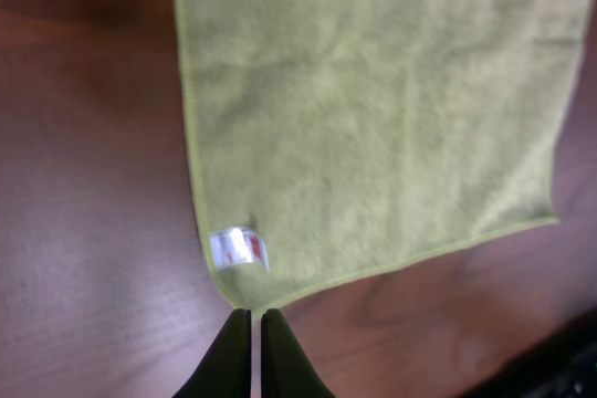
### Before grasping the cloth at 375,106, does the gripper need to go left?
No

### Distance from the jaw tips to the cloth at 375,106 along the approach axis? No need to be exact.
159mm

### am I lined up on the small white tag at 237,242 to within 22mm
No

### From the tips of the fingers, how far forward along the approach axis is the small white tag at 237,242? No need to be exact.
115mm

